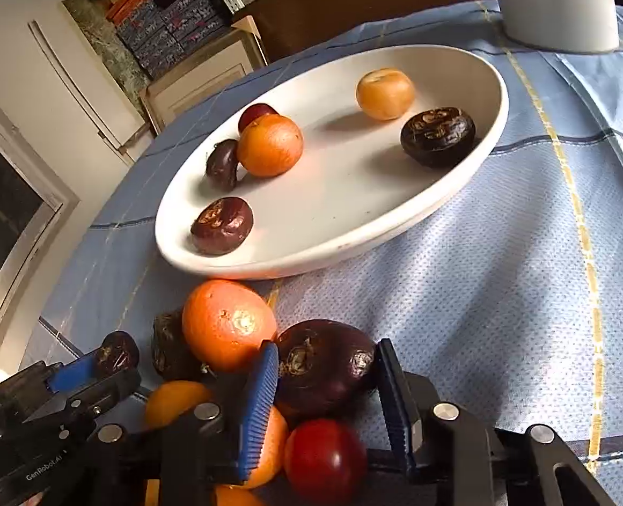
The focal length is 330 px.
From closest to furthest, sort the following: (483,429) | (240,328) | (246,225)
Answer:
(483,429) < (240,328) < (246,225)

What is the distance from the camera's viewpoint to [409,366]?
11.6 centimetres

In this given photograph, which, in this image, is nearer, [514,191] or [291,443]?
[291,443]

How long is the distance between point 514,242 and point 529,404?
0.233 feet

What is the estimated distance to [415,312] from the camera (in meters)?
0.131

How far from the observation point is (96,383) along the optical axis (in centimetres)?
15.6

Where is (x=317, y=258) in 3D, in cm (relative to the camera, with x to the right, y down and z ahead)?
(0.2, 0.2, 12.4)

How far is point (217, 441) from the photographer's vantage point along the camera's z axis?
68 mm

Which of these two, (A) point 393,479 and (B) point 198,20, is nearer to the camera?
(A) point 393,479

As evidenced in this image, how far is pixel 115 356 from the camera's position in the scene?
7.06 inches

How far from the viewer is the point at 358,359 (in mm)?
107

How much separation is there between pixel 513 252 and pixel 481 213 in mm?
29

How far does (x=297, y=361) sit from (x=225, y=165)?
6.58 inches

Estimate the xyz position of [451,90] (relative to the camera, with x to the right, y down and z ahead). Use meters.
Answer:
(0.097, -0.115, 0.197)

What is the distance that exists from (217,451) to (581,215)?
0.167m

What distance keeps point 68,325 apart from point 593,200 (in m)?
0.464

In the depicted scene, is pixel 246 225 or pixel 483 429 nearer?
pixel 483 429

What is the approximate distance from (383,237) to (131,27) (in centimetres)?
165.5

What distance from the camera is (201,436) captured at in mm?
66

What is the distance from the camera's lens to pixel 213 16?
3.385ft

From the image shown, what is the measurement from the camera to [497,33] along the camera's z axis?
0.267 meters

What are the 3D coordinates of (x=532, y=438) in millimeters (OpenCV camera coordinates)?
(52, 44, 56)

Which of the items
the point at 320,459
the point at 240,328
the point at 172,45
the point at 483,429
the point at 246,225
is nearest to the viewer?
the point at 483,429
